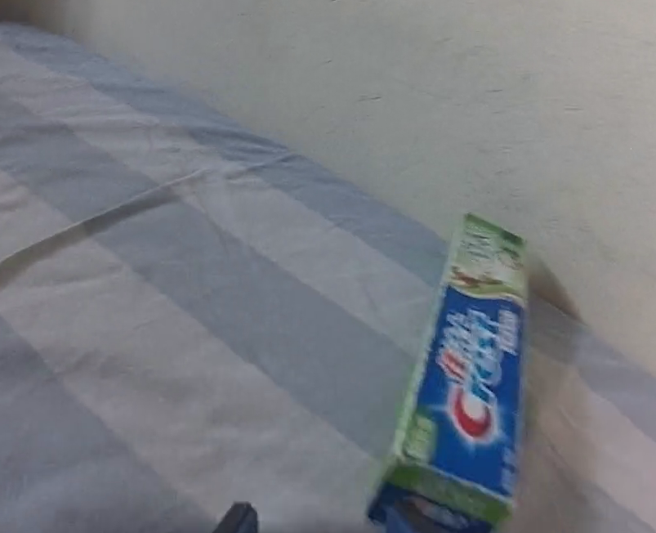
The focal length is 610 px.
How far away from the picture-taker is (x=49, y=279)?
22.1cm

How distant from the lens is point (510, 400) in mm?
170

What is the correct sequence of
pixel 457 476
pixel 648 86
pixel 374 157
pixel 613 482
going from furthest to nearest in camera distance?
1. pixel 374 157
2. pixel 648 86
3. pixel 613 482
4. pixel 457 476

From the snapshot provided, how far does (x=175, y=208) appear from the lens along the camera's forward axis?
11.34 inches

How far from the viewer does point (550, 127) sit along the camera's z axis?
309 millimetres

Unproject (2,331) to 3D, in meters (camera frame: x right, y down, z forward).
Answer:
(-0.115, 0.019, 0.192)

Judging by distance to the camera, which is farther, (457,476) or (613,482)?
(613,482)

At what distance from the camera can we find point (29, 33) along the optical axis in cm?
47.0

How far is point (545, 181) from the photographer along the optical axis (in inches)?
12.65

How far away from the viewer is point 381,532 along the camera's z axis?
16.9 centimetres

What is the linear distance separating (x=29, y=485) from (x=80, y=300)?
8.4cm

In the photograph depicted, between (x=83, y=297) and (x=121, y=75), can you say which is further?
(x=121, y=75)

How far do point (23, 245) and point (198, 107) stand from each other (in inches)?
8.11

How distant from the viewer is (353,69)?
36.1cm

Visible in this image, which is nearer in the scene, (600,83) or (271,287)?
(271,287)

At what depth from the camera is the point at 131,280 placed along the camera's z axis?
0.767ft

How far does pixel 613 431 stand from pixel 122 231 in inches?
9.30

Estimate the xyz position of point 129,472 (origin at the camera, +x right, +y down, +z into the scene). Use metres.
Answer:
(-0.058, 0.058, 0.161)

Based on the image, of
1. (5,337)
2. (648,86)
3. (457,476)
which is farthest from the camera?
(648,86)

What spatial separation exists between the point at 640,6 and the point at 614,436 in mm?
211

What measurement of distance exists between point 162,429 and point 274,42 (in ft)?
0.939

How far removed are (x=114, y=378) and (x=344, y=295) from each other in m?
0.111

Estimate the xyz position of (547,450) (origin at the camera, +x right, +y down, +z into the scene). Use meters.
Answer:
(0.087, 0.070, 0.220)
